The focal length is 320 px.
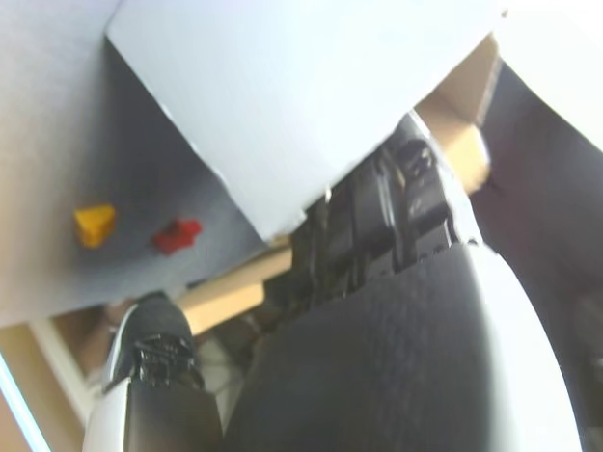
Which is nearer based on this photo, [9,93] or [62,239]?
[9,93]

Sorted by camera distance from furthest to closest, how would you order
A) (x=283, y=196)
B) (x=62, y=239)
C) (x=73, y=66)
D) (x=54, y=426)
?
(x=54, y=426) > (x=62, y=239) > (x=73, y=66) > (x=283, y=196)

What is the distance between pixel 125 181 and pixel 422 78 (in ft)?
0.903

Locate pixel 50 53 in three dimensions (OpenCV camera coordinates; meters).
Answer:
(-0.139, -0.096, 0.186)

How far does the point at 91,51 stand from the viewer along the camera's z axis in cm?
19.9

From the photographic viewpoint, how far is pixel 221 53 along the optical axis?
157 millimetres

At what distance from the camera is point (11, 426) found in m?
0.459

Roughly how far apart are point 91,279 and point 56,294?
0.036 m

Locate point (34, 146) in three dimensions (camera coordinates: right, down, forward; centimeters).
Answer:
(-17.8, -5.3, 22.2)

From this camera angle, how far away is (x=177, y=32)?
0.556 feet

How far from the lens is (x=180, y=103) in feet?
0.552

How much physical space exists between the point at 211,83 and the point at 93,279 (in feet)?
1.117

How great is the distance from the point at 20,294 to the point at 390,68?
40.3cm

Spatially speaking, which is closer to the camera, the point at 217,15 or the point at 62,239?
the point at 217,15

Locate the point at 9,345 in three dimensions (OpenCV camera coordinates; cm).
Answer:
(-48.0, 19.7, 53.0)

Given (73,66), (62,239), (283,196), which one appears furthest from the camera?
(62,239)

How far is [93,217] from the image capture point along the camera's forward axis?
0.298 metres

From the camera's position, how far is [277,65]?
0.473ft

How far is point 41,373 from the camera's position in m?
0.539

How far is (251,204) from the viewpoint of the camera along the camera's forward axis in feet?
0.493

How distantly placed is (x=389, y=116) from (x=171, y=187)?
0.934 feet

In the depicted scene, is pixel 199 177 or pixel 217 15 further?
pixel 199 177

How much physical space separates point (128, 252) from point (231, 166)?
0.306m
